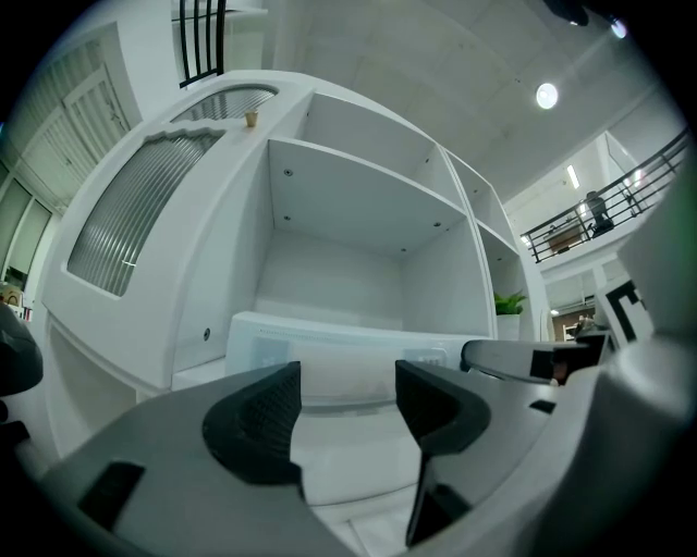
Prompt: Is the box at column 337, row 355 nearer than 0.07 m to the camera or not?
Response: Nope.

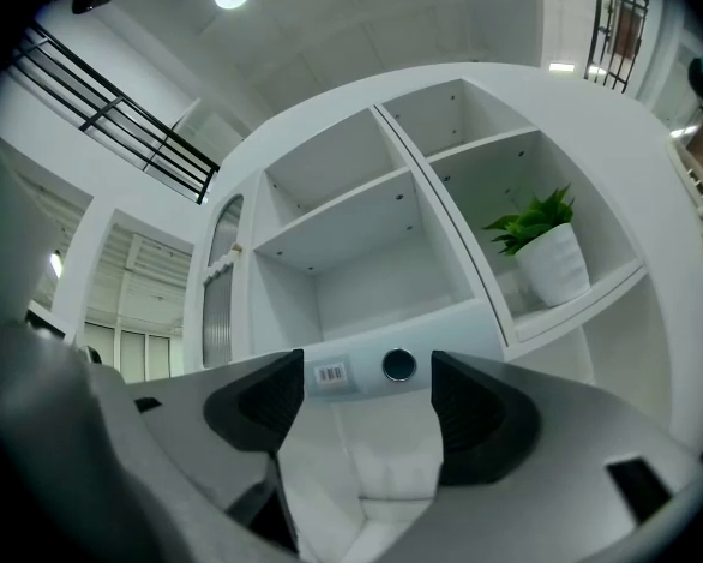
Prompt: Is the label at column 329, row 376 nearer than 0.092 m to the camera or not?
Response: Nope.

